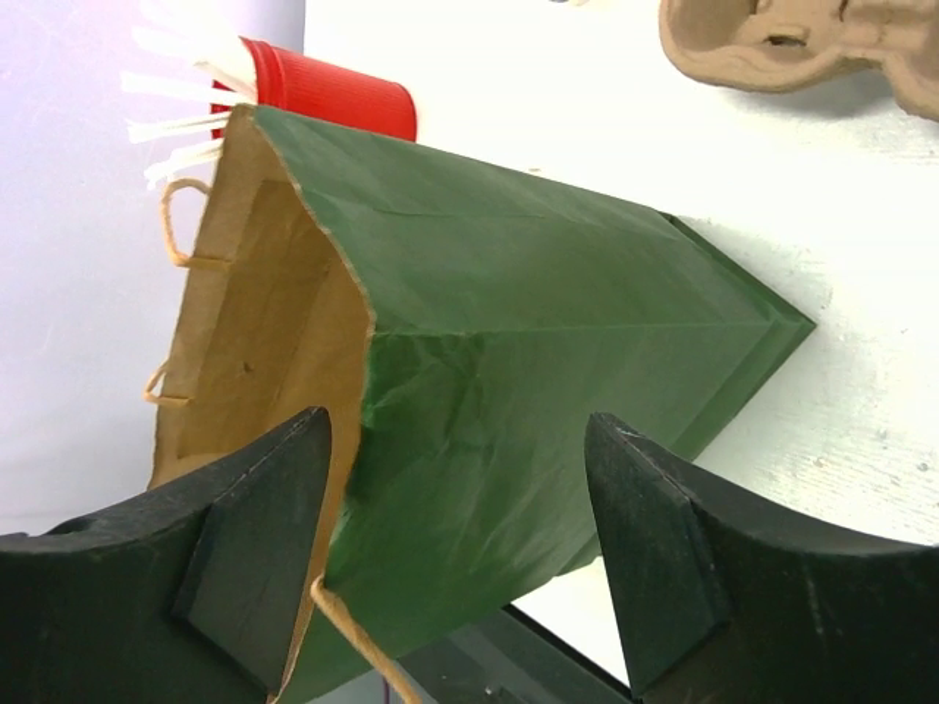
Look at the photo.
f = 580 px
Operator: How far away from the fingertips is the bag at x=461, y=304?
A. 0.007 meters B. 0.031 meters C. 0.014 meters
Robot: B.
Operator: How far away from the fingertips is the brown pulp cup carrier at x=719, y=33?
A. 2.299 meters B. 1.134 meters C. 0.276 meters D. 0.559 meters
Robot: C.
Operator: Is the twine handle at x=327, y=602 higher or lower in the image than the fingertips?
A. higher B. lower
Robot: B.
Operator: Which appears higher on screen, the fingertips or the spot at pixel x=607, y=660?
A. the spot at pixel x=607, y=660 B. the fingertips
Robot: B.
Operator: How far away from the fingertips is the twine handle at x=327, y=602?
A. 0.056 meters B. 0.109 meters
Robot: A.
